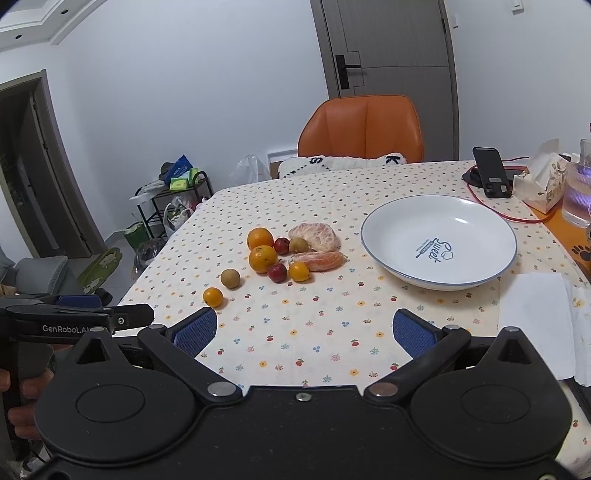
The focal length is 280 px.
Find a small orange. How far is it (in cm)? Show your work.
Position in the image: (259, 235)
Edges: (247, 240), (272, 236)
Size in pixels = √((272 − 247)² + (240 − 236)²) = 25 px
Physical size ≈ 3.8 cm
Depth = focal length × physical size ÷ size in pixels = 280 × 3.8 ÷ 25 = 42.6 cm
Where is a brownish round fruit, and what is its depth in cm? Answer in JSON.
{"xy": [231, 277], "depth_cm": 35.2}
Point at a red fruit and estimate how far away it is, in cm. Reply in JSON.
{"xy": [282, 244], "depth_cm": 39.7}
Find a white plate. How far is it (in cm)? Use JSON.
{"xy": [438, 242], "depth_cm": 34.9}
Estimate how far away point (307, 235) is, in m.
0.416
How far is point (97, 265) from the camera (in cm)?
211.1
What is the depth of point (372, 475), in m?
0.033
